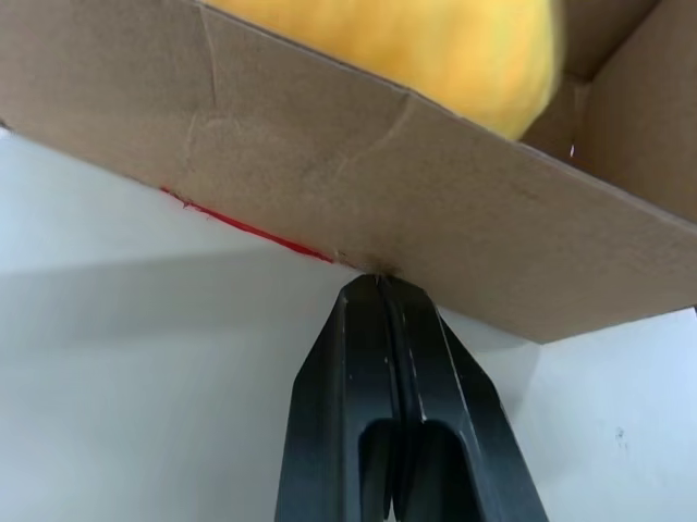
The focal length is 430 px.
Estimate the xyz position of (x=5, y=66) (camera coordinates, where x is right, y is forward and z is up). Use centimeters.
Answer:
(-6.0, 7.4, 3.5)

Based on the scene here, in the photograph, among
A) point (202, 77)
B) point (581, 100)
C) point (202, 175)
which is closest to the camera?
point (202, 77)

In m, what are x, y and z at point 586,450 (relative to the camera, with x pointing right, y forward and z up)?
(0.057, 0.101, -0.045)

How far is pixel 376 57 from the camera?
0.066 metres

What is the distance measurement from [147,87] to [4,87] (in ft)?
0.132

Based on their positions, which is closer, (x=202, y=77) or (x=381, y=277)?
(x=202, y=77)

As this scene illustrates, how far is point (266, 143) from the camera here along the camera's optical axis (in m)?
0.066

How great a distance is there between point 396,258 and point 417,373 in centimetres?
3.2

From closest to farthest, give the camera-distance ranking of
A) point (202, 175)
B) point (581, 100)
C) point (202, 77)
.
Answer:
point (202, 77) < point (202, 175) < point (581, 100)

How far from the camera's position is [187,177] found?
8.8 centimetres

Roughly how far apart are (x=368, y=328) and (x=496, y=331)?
0.176ft

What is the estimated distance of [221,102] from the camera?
62 millimetres

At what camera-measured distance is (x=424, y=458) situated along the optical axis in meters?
0.059

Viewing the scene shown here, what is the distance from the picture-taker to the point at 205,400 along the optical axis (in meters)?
0.085

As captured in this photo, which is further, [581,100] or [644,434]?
[581,100]

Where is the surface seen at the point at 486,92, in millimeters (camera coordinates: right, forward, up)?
(24, 73, 29)

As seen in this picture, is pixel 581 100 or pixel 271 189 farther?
pixel 581 100

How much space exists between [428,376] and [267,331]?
0.044m

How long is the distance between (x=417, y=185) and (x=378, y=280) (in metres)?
0.026

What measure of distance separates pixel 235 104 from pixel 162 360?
0.055m

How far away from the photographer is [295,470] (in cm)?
5.4

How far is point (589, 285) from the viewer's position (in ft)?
0.245

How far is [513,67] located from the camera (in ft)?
0.250
